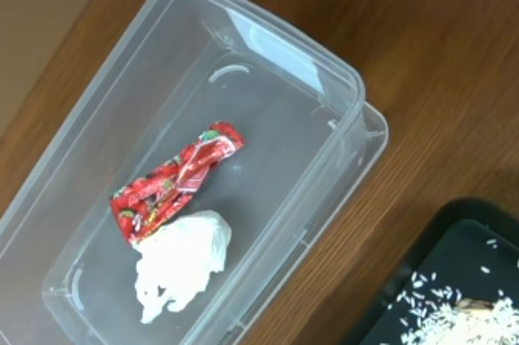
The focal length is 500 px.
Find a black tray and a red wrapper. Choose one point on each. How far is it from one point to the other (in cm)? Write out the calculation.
Black tray: pixel (473, 238), depth ≈ 35.6 cm
Red wrapper: pixel (152, 198), depth ≈ 43.7 cm
Gap across the image ≈ 24.7 cm
Depth gap = 43.7 - 35.6 = 8.1 cm
Straight-line distance = √(gap across the image² + depth gap²) = √(24.7² + 8.1²) = 26.0 cm
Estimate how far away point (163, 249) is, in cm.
41.9
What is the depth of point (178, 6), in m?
0.383
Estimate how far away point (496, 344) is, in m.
0.343
